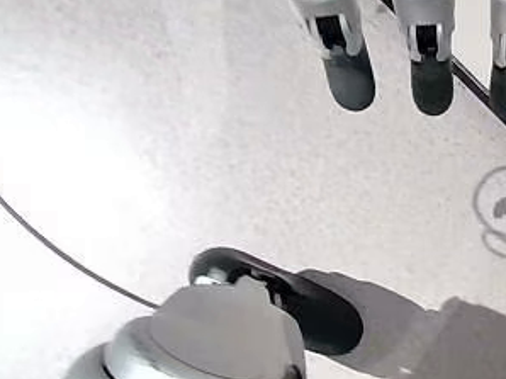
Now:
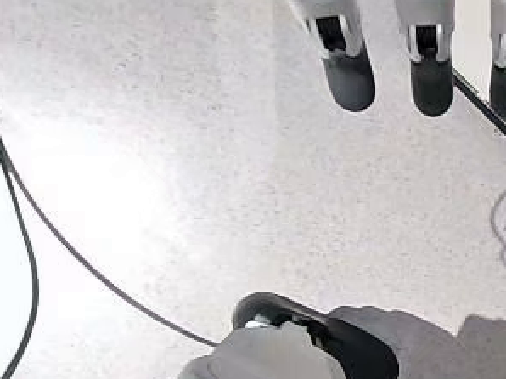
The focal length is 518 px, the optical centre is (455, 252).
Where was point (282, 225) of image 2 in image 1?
[238, 179]
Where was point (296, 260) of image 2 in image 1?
[253, 217]
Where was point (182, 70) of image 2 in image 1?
[123, 15]
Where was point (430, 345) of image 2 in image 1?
[396, 302]
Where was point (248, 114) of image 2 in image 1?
[197, 63]
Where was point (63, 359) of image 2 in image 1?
[8, 319]
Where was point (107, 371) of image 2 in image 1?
[56, 331]
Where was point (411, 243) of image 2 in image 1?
[375, 199]
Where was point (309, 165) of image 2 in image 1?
[265, 117]
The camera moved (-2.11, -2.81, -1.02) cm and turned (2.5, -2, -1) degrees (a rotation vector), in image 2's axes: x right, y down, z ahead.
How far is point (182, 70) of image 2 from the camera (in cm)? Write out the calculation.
Match in image 1: (123, 15)
Lens distortion: too large to triangulate
Estimated depth ≈ 61.4 cm
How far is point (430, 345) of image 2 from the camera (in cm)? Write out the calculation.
Match in image 1: (396, 302)
Lens distortion: small
With the camera's turn undone = (396, 302) rotated by (-2.5, 2, 1) degrees = (413, 324)
Parallax in y = 324 − 345 = -21 px
Pixels from centre = 324 − 252 = 72 px
Depth = (focal length × move down − pixels from centre × move ahead) / parallax = (518 × (-2.81) − 72 × (-1.02)) / (-21) = (-1455.58 − (-73.44)) / (-21) = -1382.14 / (-21) = 65.8 cm
